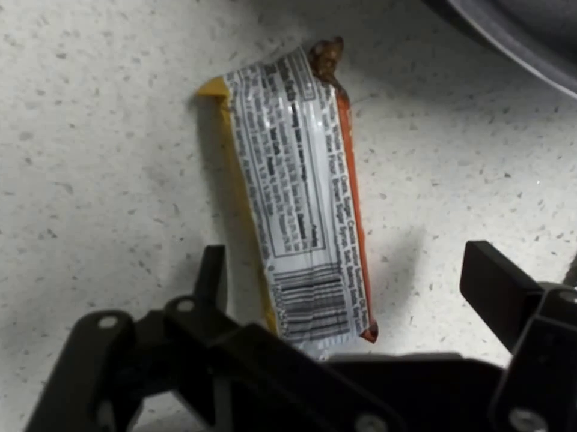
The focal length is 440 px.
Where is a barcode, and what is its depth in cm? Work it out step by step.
Location: (309, 285)
Edges: (284, 309), (345, 297)
Size in pixels = √((345 - 284)² + (309 - 297)²) = 62 px
True size ≈ 2.3 cm
Depth = focal length × true size / size in pixels = 440 × 2.3 / 62 = 16.3 cm
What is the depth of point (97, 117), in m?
0.154
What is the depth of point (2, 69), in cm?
14.6
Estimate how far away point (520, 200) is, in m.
0.180
